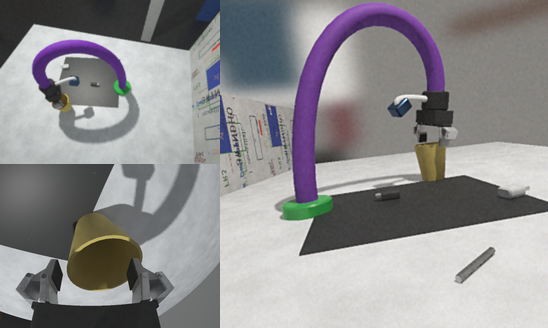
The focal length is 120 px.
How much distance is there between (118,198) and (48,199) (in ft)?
0.33

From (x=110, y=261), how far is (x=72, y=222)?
0.257 ft

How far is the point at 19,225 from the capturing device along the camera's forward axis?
0.14m

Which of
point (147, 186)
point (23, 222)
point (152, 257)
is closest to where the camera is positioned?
point (23, 222)

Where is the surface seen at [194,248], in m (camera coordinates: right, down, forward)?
(0.275, 0.009, 0.317)

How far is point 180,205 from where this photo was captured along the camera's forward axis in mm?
204

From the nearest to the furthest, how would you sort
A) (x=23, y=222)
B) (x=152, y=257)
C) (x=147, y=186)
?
(x=23, y=222) < (x=147, y=186) < (x=152, y=257)

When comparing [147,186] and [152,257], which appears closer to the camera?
[147,186]

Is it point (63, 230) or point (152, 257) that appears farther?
point (152, 257)

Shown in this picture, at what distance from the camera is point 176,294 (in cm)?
54.2

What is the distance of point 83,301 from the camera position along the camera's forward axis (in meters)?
0.31

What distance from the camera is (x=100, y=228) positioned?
0.350 ft

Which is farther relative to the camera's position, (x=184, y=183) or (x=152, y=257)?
(x=152, y=257)

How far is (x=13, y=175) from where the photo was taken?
0.10 m

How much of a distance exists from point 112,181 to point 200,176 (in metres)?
0.21

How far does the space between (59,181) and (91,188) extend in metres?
0.04

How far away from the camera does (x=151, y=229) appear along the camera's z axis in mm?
218

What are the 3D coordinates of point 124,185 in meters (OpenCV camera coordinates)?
(0.024, -0.088, 0.156)

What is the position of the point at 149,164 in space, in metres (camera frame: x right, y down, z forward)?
(0.064, -0.123, 0.144)

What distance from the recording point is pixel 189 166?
157 millimetres

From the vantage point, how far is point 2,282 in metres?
0.19

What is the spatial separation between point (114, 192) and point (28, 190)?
12.1 cm

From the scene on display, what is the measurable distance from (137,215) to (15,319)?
1.38 m
